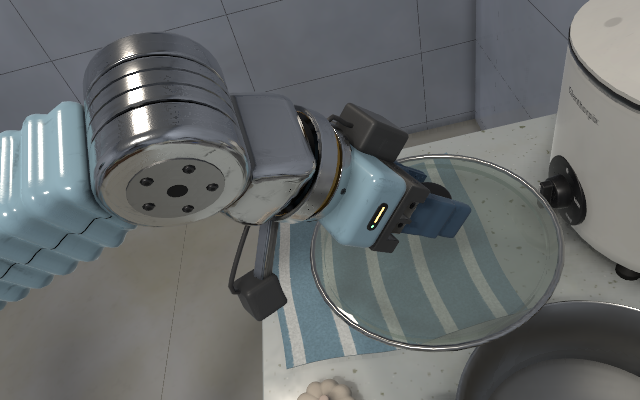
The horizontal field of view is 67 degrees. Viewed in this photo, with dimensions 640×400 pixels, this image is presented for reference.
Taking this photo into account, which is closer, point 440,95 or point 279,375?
point 279,375

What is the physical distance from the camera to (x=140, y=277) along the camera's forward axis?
5.582ft

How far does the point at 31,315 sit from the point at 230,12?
1.25m

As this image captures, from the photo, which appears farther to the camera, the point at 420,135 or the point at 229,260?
the point at 420,135

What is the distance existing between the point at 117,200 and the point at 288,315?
13.01 inches

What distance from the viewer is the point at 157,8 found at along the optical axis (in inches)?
58.57

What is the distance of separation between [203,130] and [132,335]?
1.52 metres

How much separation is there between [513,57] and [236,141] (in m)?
1.33

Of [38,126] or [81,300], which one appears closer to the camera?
[38,126]

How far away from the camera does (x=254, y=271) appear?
30.7cm

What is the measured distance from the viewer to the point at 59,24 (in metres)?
1.50

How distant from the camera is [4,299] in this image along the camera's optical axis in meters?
0.25

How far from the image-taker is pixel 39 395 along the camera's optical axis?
1.46 meters

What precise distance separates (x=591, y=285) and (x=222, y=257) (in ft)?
4.48

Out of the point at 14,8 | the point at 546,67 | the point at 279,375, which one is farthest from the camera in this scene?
the point at 14,8

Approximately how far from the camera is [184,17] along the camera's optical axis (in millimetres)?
1515

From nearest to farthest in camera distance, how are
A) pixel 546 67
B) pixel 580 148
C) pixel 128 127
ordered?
pixel 128 127
pixel 580 148
pixel 546 67

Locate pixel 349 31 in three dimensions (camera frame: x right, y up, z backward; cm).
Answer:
(9.8, 55.9, -159.6)

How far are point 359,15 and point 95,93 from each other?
1476 millimetres

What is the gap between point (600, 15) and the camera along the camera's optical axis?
418 mm

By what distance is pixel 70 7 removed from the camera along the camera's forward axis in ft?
4.80

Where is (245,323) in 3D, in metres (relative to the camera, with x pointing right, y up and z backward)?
(-0.228, -0.378, -1.472)

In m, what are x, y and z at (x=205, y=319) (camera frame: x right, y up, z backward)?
(-0.361, -0.376, -1.515)
